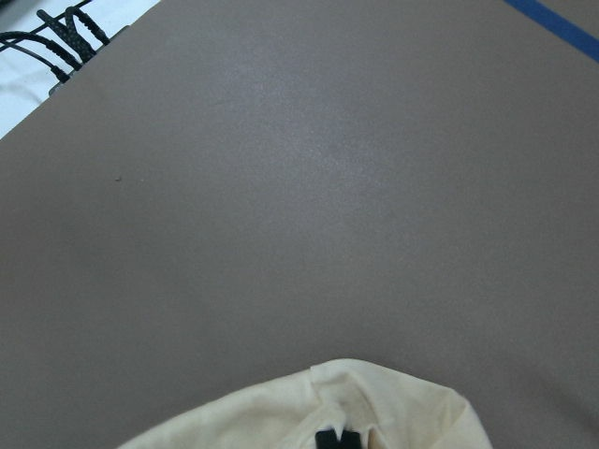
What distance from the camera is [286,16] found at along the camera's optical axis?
24.9cm

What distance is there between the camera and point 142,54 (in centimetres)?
26.1

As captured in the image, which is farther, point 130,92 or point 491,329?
point 130,92

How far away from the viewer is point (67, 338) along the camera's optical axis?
0.715ft

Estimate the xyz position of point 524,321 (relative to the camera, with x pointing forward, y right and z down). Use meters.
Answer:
(0.181, 0.093, 0.041)

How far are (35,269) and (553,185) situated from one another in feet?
0.86

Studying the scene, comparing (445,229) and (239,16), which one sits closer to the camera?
(445,229)

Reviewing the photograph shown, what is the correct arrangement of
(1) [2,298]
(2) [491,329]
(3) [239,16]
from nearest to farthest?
(2) [491,329] < (1) [2,298] < (3) [239,16]

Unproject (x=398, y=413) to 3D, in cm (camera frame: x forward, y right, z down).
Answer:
(17.0, 3.8, 7.5)

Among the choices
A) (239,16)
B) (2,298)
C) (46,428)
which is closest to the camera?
(46,428)

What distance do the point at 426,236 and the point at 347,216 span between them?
0.123 feet

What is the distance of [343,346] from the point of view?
0.19 metres

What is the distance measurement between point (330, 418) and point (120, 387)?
4.05 inches

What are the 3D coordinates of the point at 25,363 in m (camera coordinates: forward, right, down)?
(0.219, -0.139, 0.071)

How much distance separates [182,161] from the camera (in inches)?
9.24

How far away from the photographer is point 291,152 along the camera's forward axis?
0.733ft

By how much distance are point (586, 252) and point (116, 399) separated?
0.22 metres

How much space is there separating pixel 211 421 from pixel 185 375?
2.5 centimetres

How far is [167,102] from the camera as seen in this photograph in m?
0.25

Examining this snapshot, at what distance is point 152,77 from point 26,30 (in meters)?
0.26

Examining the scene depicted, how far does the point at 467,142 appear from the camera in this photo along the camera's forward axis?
207 mm

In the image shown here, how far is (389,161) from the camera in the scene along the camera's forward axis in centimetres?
21.2

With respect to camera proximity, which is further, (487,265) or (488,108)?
(488,108)
